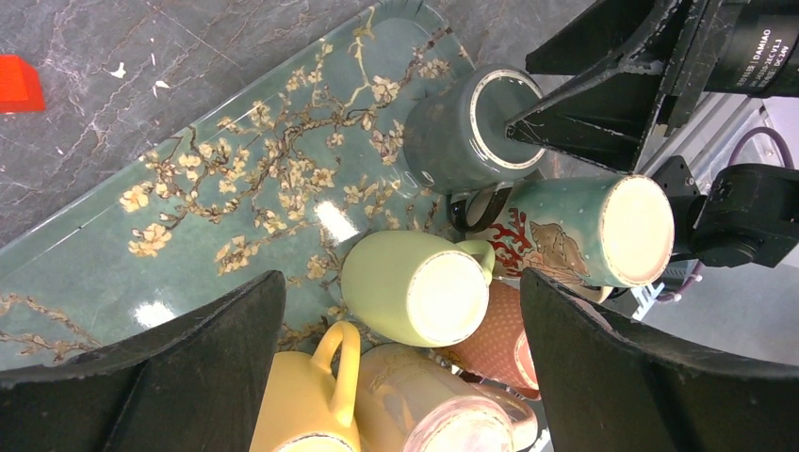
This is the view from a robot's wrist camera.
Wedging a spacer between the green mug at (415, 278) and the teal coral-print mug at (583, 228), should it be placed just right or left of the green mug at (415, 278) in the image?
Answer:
right
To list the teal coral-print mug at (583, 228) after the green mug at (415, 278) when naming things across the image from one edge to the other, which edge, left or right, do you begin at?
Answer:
left
